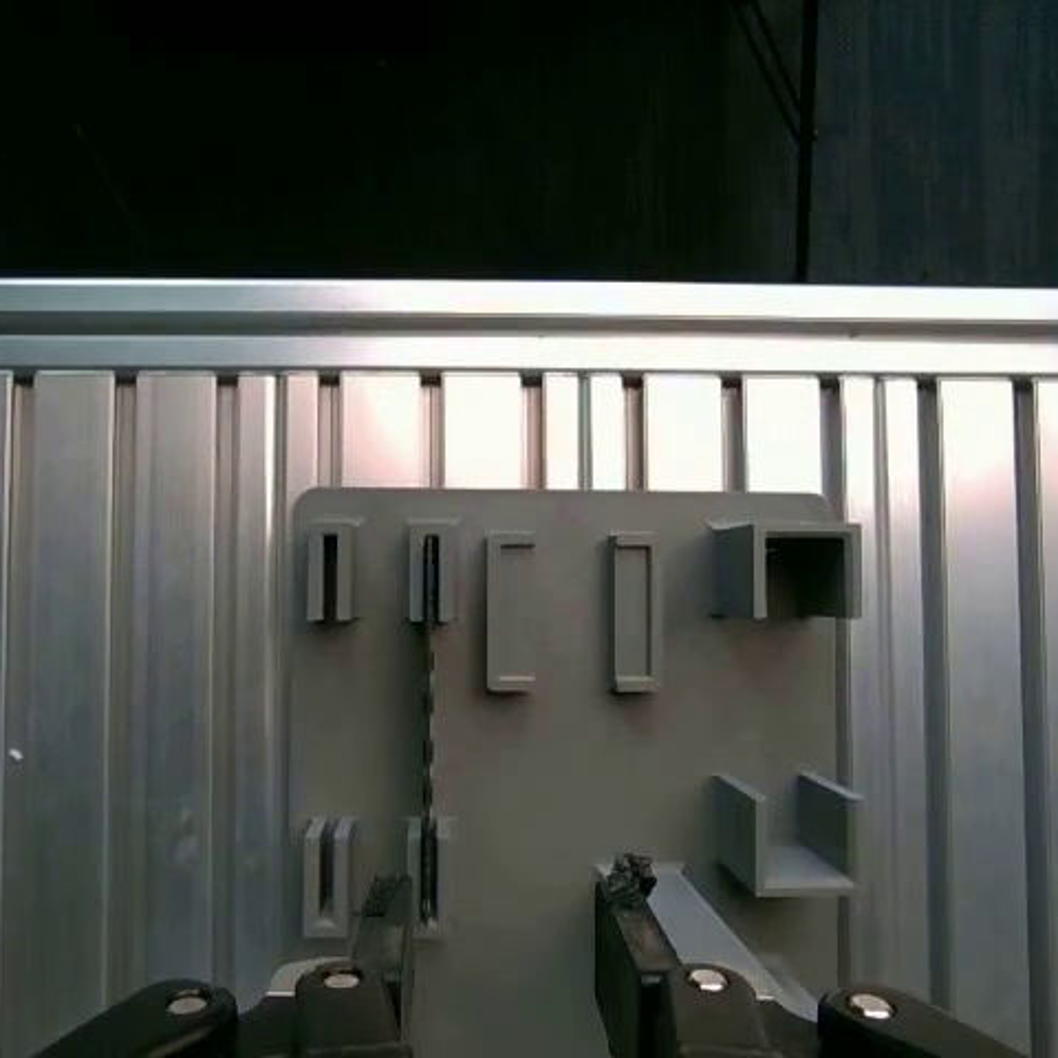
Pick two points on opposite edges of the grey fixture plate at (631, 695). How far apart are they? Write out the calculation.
Actual size: about 20.7 cm
Edge pixels: (290, 772), (834, 775)
Apparent size = sqrt((834 - 290)^2 + (775 - 772)^2) = 544 px
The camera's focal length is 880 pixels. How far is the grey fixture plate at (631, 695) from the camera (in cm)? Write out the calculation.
Distance from the camera = focal length * actual size / apparent size = 880 * 20.7 / 544 = 33.5 cm
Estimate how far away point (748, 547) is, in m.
0.30
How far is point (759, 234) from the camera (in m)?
1.17
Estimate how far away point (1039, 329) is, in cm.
35.1
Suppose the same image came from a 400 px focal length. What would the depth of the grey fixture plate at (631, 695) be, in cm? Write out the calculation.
Distance from the camera = focal length * actual size / apparent size = 400 * 20.7 / 544 = 15.2 cm
